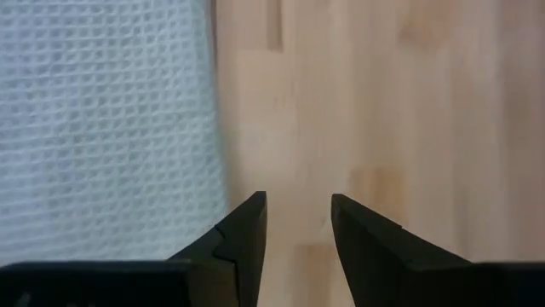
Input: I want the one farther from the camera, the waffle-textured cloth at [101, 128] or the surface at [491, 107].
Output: the surface at [491, 107]
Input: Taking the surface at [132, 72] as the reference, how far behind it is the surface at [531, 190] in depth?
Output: 6.1 cm
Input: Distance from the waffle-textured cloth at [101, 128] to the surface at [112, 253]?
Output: 7.2 cm
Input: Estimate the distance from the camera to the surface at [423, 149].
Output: 20.4 cm
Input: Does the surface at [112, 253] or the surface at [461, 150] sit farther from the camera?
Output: the surface at [461, 150]
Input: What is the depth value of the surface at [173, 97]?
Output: 16.6 cm
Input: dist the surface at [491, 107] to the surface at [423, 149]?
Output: 7.3 cm
